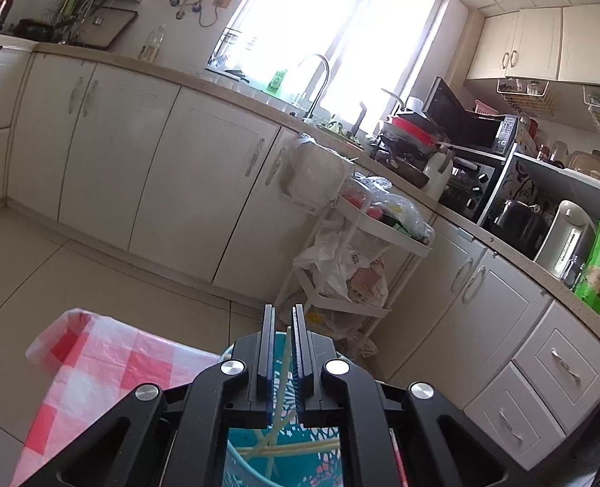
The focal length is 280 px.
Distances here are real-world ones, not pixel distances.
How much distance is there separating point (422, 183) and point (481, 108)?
81.9cm

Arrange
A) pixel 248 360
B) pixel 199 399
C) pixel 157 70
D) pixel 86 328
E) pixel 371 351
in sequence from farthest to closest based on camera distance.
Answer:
pixel 371 351, pixel 157 70, pixel 86 328, pixel 248 360, pixel 199 399

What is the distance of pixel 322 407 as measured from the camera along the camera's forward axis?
6.9cm

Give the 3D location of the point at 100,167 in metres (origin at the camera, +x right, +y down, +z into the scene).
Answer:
(-0.734, -0.287, 0.801)

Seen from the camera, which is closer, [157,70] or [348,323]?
[157,70]

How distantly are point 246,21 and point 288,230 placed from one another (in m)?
1.216

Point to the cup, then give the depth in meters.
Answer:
(246,468), 0.097 meters

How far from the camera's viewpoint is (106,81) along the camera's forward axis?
0.671m

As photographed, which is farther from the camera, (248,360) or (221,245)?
(221,245)

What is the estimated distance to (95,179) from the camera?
0.815 meters

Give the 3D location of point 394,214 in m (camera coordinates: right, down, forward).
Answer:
(0.283, -0.085, 0.791)

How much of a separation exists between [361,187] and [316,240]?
24.1cm

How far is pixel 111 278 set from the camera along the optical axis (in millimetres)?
885

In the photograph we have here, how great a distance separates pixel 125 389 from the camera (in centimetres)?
22.2

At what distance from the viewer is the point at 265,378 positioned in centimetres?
7.8

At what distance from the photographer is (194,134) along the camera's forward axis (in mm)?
836

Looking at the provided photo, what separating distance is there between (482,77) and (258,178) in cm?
151.9

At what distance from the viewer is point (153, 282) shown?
101.2cm

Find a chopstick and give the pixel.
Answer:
(282, 383)
